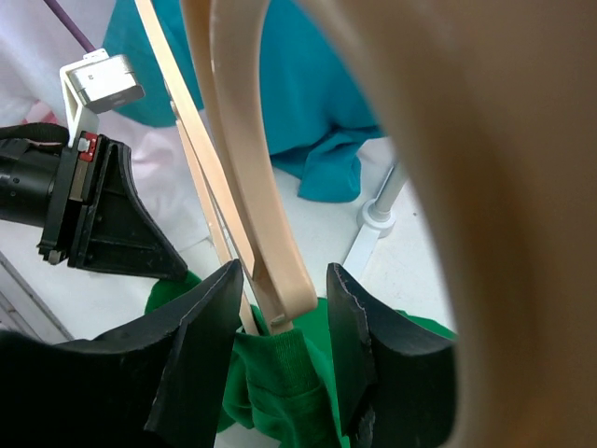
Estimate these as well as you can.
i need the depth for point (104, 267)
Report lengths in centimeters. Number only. 28.5
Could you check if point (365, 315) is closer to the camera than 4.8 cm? No.
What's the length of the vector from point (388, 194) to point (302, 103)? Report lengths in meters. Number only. 0.172
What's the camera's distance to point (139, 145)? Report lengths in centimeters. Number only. 56.2
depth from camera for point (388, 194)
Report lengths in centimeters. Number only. 51.5
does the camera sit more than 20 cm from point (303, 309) No.
